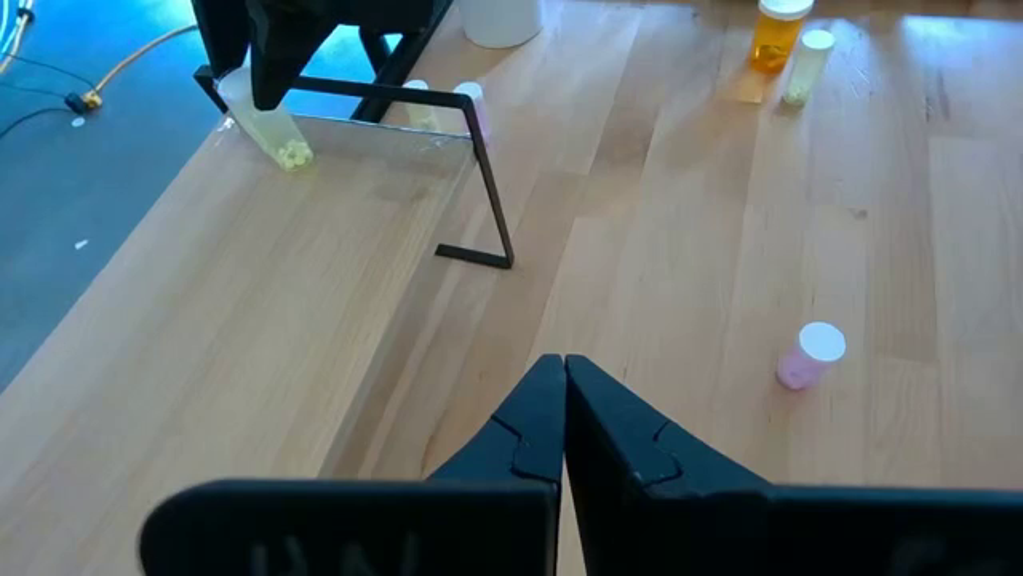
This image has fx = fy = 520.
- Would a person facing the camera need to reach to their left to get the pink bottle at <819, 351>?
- Yes
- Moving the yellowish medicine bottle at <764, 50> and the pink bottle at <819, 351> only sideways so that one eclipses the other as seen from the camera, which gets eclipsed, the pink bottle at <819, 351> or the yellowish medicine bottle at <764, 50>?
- The yellowish medicine bottle
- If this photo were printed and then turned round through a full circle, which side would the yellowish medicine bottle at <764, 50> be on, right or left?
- Right
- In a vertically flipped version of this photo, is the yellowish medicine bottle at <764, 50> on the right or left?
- Right
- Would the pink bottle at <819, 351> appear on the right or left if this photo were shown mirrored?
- Left
